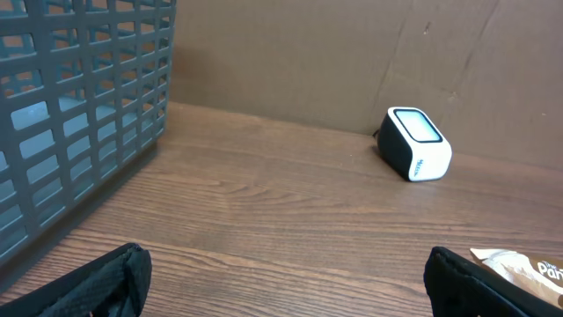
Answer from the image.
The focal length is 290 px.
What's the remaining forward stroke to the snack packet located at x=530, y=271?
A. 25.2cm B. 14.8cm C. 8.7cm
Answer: B.
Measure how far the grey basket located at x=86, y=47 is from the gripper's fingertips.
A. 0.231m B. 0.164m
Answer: A.
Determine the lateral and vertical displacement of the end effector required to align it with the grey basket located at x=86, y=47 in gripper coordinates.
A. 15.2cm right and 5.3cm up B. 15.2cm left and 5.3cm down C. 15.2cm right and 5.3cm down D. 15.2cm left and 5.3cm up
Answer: D.
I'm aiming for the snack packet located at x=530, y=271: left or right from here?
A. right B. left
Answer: A.
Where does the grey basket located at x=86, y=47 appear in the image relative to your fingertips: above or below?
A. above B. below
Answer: A.
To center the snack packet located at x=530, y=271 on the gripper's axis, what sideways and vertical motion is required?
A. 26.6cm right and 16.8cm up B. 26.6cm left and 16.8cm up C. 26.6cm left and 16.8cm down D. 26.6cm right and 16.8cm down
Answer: D.
